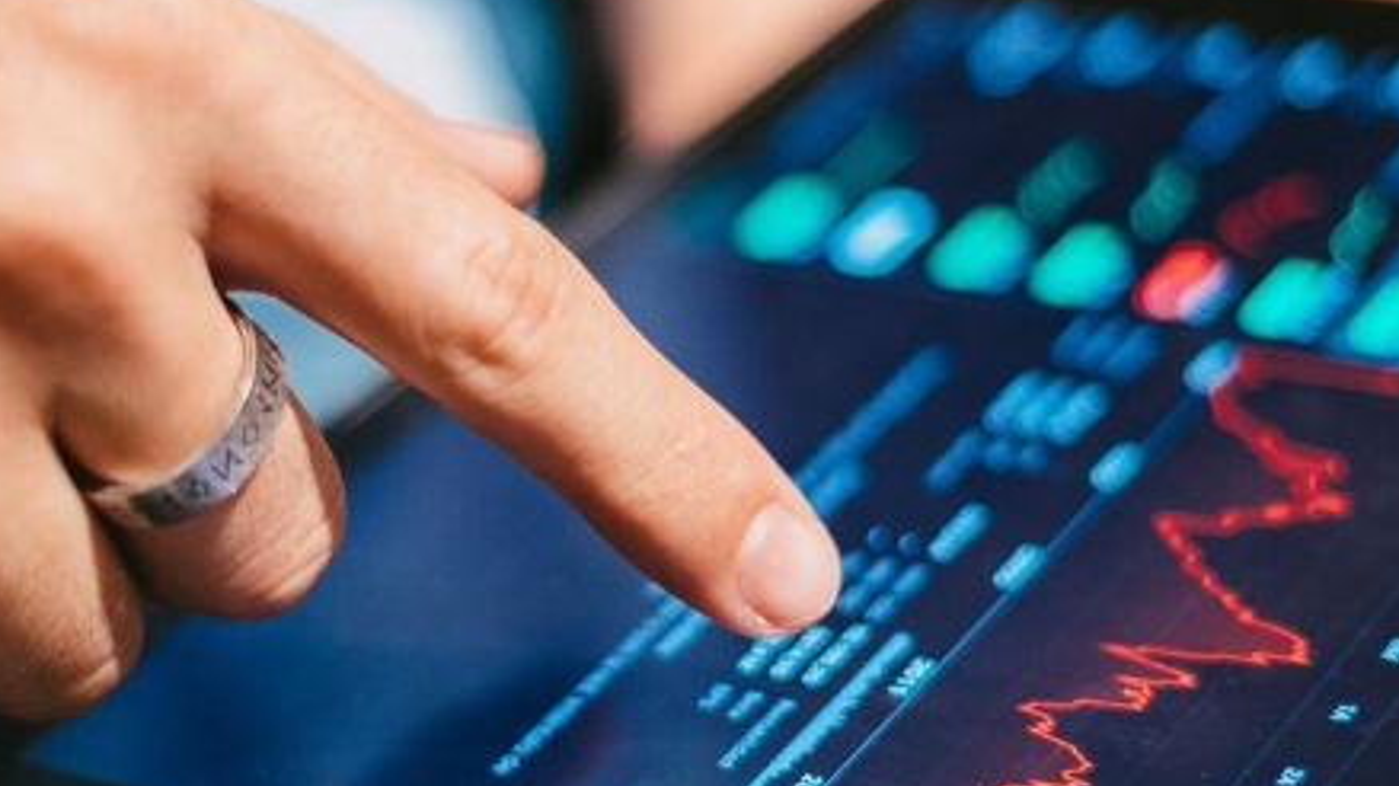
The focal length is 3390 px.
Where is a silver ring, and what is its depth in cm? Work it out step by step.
Location: (218, 452)
Endpoints: (138, 528), (282, 353)
Size in pixels = sqrt((282 - 138)^2 + (528 - 353)^2) = 227 px
Physical size: about 2.0 cm
Depth = focal length * physical size / size in pixels = 3390 * 2.0 / 227 = 29.9 cm
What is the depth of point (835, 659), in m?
0.31
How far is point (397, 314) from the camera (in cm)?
29.6
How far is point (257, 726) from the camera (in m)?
0.32
